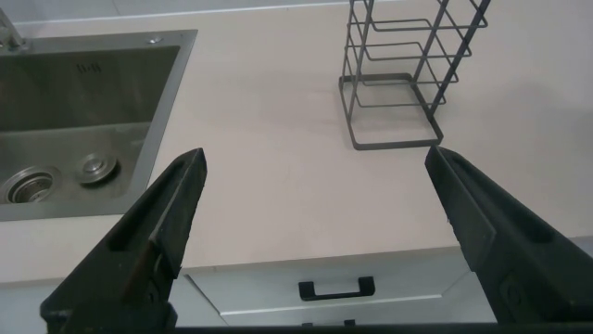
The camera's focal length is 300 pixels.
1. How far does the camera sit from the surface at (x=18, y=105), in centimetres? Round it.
It's 70 centimetres away.
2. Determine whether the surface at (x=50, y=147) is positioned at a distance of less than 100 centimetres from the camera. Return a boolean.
true
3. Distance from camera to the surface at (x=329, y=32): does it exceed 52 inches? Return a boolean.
false
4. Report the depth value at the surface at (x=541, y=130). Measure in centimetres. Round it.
Approximately 44 centimetres.
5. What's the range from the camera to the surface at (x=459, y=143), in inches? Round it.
17 inches.
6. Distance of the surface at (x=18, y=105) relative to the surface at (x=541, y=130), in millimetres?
Estimated: 1035 millimetres.
